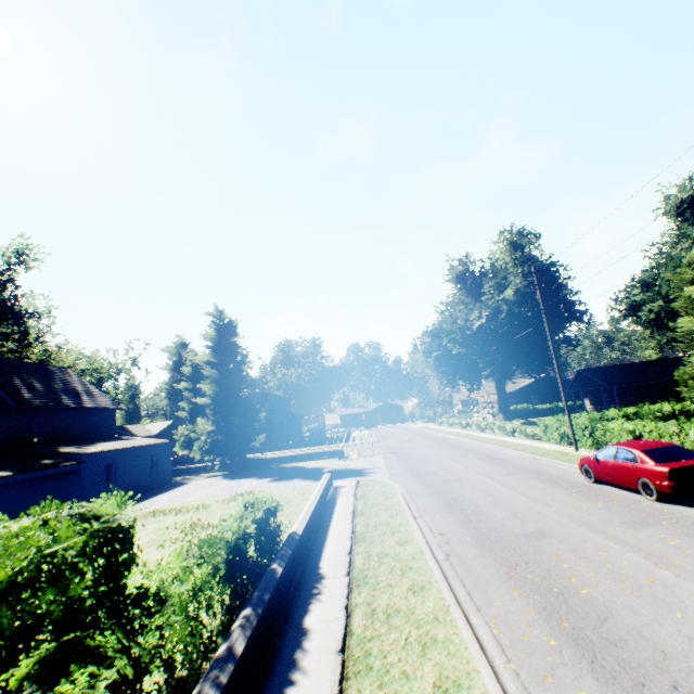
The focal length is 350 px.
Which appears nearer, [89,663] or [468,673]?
[89,663]

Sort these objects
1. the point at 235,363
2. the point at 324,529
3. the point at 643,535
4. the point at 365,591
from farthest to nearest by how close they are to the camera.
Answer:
the point at 235,363 → the point at 324,529 → the point at 643,535 → the point at 365,591

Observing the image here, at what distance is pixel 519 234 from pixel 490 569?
38247 mm

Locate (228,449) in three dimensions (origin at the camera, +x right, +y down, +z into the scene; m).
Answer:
(-10.73, 9.26, 31.36)

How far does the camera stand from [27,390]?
24750 millimetres

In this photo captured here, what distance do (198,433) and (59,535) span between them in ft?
97.2

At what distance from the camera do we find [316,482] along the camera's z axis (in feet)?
70.9

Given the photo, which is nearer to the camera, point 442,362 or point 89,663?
point 89,663

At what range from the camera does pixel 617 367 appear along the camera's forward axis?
38156 mm

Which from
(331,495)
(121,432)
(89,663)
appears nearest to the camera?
(89,663)

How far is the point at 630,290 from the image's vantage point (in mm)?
45781

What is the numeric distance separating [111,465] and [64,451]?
3348 mm

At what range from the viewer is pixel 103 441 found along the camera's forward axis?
1043 inches

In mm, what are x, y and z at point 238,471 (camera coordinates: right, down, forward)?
(-10021, 11416, 31906)

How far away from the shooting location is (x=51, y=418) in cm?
2503

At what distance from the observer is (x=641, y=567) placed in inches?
284

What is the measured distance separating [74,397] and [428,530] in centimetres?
3028

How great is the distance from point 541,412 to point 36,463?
197 ft

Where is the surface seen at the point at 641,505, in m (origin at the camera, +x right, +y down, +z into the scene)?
(9.16, 4.94, 10.80)

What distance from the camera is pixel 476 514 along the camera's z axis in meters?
11.8

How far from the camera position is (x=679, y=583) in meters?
6.50

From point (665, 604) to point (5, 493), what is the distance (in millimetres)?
30283

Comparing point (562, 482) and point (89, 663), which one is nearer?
point (89, 663)
